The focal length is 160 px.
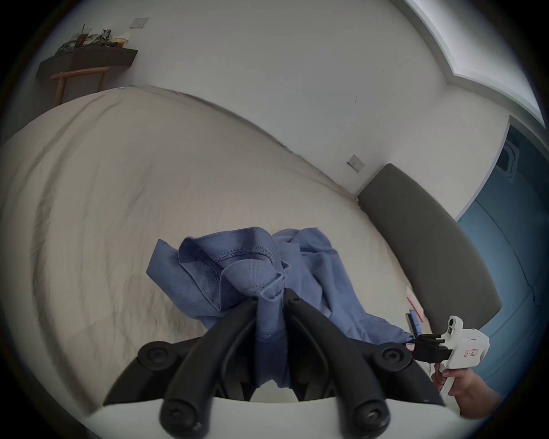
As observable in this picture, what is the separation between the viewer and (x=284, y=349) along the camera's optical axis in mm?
71

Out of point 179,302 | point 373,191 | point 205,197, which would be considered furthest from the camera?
point 373,191

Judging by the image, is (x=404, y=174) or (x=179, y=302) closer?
(x=179, y=302)

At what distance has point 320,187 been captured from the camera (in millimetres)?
832

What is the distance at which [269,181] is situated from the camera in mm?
490

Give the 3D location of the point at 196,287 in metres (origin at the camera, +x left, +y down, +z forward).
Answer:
(0.059, 0.051, 0.108)

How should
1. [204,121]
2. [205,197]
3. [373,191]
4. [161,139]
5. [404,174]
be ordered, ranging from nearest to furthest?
1. [205,197]
2. [161,139]
3. [204,121]
4. [404,174]
5. [373,191]

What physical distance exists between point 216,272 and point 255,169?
1.450 ft

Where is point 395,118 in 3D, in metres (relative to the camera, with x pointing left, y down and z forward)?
(-1.032, -0.867, 0.949)

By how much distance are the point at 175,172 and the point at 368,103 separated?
4.434 feet

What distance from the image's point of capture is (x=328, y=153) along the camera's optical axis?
1171mm

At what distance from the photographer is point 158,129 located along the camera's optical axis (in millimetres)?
338

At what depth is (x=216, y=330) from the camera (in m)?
0.061

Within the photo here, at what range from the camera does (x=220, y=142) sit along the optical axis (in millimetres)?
496

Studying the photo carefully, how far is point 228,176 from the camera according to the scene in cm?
37.8

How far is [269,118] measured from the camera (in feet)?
3.169

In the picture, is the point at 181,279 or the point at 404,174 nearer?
the point at 181,279

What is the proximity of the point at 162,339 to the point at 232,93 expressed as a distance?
1.191 m

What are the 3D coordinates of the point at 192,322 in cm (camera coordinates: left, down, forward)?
(8.6, 10.7, 13.5)

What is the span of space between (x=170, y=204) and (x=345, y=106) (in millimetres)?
1258

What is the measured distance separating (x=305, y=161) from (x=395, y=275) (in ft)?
3.107

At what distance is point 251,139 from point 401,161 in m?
1.317

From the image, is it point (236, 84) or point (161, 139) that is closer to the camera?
point (161, 139)
